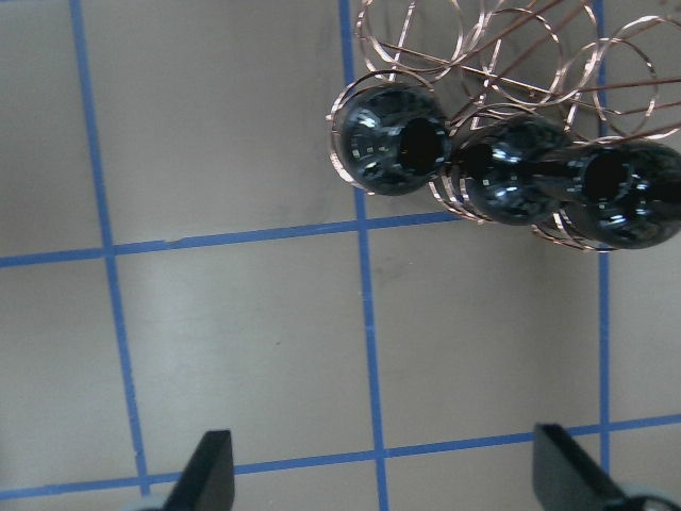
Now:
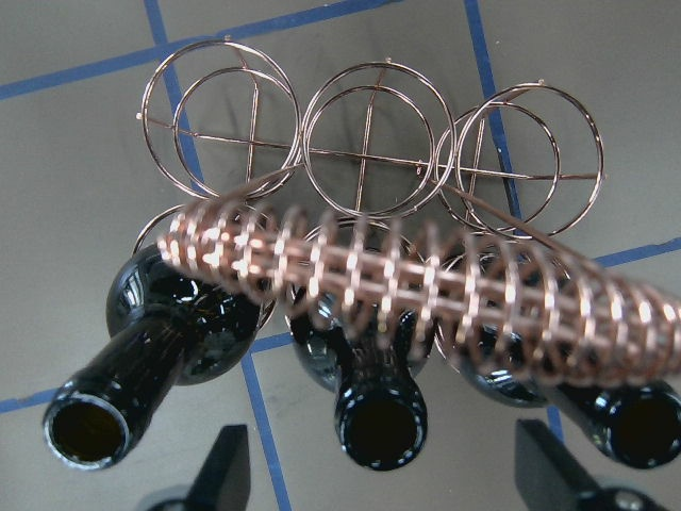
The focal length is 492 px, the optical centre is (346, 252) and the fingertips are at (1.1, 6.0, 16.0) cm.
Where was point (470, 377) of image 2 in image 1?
[594, 225]
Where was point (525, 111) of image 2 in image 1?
[637, 49]
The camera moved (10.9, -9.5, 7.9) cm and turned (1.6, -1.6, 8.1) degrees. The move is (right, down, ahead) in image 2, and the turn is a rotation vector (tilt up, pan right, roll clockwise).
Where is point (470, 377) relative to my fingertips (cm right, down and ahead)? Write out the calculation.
In image 1: (594, 225)
Lens distortion: small
Corrected for the turn = (594, 225) rotated by (-1.6, 1.6, -8.1) degrees = (605, 202)
Parallax in y = 202 - 377 = -175 px
Pixels from centre = 202 - 252 = -50 px
Depth = (focal length * move down - pixels from centre * move ahead) / parallax = (492 * (-9.5) - (-50) * 7.9) / (-175) = (-4674 - (-395)) / (-175) = -4279 / (-175) = 24.5 cm
Right of the camera = (x - centre x) * depth / focal length = (470 - 346) * 24.5 / 492 = 6.2 cm
Down from the camera = (y - centre y) * depth / focal length = (377 - 252) * 24.5 / 492 = 6.2 cm
From the fingertips = (right, down, depth) - fingertips = (6.2, 6.2, 24.5) - (1.1, 6.0, 16.0) = (5.1, 0.2, 8.5) cm
Between the fingers? no
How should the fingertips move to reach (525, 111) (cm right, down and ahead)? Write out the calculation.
In image 1: (637, 49)
Lens distortion: small
Corrected for the turn = (637, 49) rotated by (-1.6, 1.6, -8.1) degrees = (621, 22)
Parallax in x = 621 - 525 = 96 px
Pixels from centre = 621 - 346 = 275 px
Depth = (focal length * move right - pixels from centre * move ahead) / parallax = (492 * 10.9 - 275 * 7.9) / 96 = (5362.8 - 2172.5) / 96 = 3190.3 / 96 = 33.2 cm
Right of the camera = (x - centre x) * depth / focal length = (525 - 346) * 33.2 / 492 = 12.1 cm
Down from the camera = (y - centre y) * depth / focal length = (111 - 252) * 33.2 / 492 = -9.5 cm
From the fingertips = (right, down, depth) - fingertips = (12.1, -9.5, 33.2) - (1.1, 6.0, 16.0) = (11.0, -15.5, 17.2) cm
Between the fingers? no
